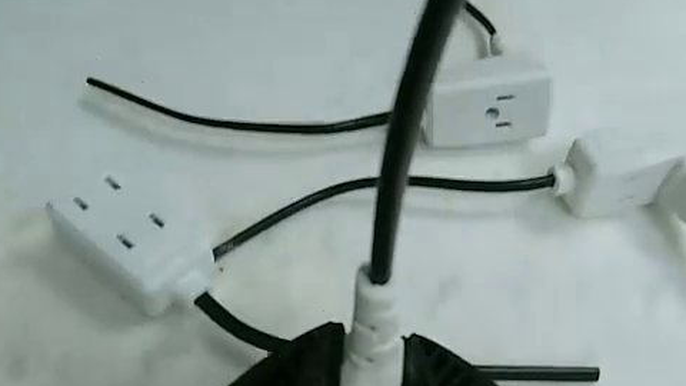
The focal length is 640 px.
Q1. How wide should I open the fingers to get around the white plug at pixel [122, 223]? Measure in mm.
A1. It's about 31mm across.

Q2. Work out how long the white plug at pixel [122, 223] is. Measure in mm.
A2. Probably 50mm.

